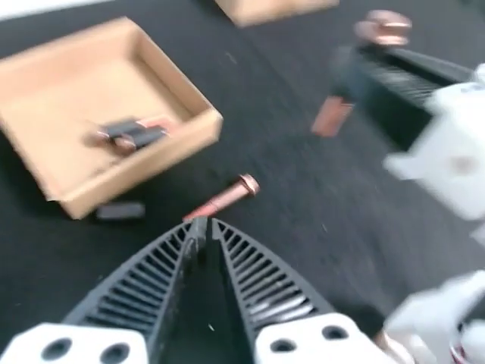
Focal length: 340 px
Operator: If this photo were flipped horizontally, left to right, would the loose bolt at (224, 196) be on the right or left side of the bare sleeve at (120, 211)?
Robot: left
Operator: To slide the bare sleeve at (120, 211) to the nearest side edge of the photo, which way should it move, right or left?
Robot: left
